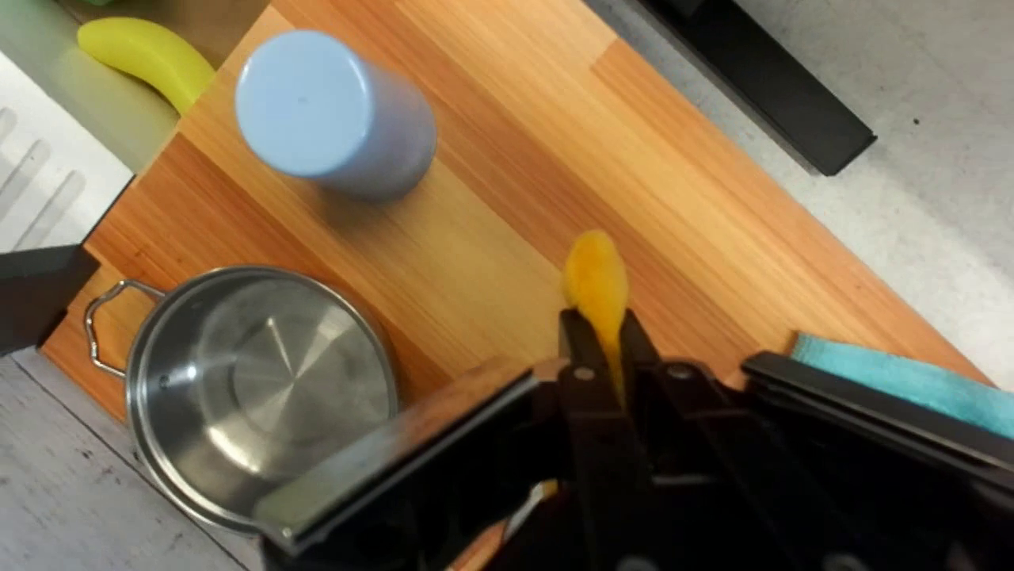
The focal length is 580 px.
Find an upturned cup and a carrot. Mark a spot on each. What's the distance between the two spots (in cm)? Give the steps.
Upturned cup: pixel (332, 114), depth ≈ 16.0 cm
Carrot: pixel (595, 273), depth ≈ 17.7 cm
Gap across the image ≈ 8.7 cm
Depth gap = 17.7 − 16.0 = 1.7 cm
Straight-line distance = √(gap across the image² + depth gap²) = √(8.7² + 1.7²) = 8.9 cm
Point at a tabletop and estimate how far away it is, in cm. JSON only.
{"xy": [474, 245], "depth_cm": 23.1}
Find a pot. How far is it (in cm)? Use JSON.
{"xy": [262, 388], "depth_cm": 22.5}
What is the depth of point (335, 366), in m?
0.22
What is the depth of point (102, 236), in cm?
24.2
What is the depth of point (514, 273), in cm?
23.0
